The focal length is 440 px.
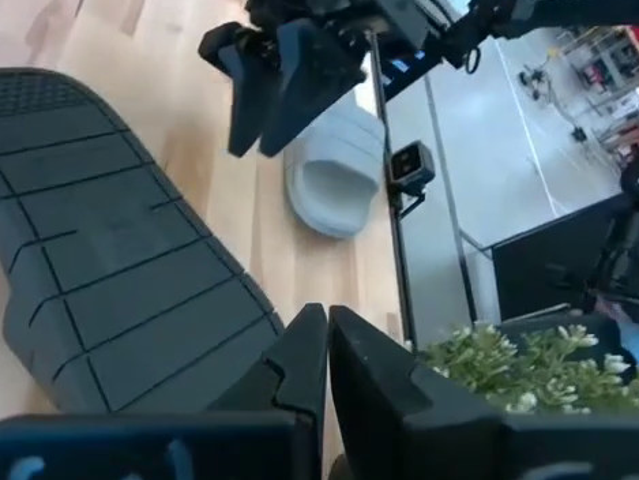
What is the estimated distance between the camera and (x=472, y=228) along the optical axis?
96.97 inches

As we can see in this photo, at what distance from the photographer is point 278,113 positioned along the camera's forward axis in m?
0.27

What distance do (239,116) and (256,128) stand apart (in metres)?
0.01

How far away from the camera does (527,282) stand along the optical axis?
2.26 meters

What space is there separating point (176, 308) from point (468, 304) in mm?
2081

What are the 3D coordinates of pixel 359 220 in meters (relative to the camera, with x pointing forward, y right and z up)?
(0.437, 0.038, 0.019)

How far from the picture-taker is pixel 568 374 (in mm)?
252

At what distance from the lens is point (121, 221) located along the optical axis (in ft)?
0.75

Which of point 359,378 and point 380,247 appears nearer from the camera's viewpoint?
point 359,378

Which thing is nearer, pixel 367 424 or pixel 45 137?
pixel 367 424

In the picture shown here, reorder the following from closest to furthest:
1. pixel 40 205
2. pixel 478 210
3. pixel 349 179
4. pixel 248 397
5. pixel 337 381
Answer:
pixel 248 397 → pixel 337 381 → pixel 40 205 → pixel 349 179 → pixel 478 210

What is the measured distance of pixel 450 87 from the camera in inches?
122.14

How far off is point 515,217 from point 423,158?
105.55 inches

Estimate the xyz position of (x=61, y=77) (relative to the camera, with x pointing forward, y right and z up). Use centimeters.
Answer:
(25.8, -15.7, 9.9)

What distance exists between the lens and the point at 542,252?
230.5cm

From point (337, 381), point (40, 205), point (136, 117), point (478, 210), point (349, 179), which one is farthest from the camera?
point (478, 210)

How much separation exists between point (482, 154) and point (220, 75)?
2.88m

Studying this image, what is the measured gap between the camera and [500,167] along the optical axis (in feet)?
10.28

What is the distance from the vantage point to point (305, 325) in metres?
0.09

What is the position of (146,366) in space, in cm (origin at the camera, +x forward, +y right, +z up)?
(19.5, -7.9, -5.8)

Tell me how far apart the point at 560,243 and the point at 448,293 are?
69.3cm

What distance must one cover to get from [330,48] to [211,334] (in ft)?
0.58
